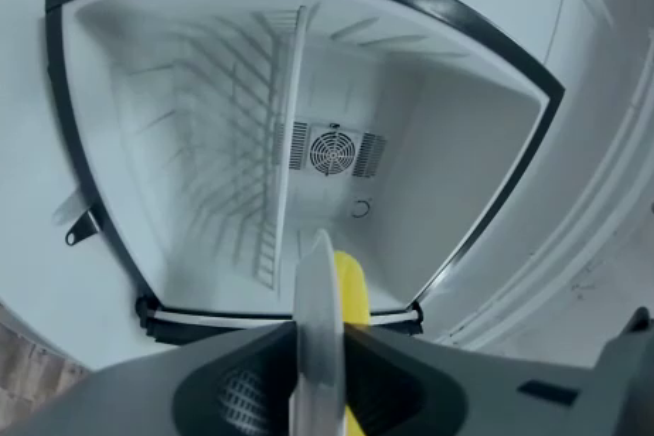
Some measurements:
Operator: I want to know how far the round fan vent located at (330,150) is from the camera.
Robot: Somewhere near 36.1 centimetres.
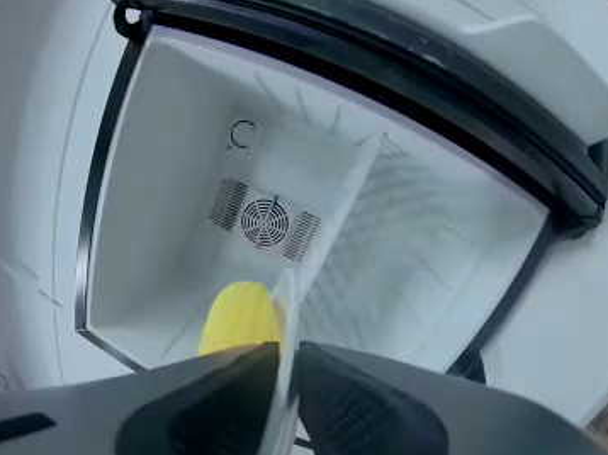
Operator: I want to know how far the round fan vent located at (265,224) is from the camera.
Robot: Somewhere near 43.0 centimetres.
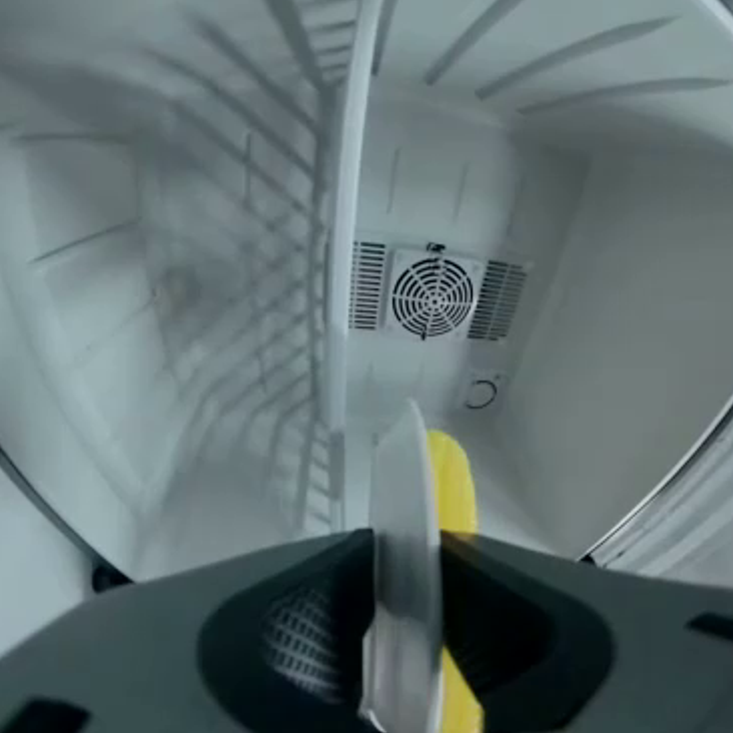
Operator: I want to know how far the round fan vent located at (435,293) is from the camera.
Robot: Somewhere near 27.5 centimetres.
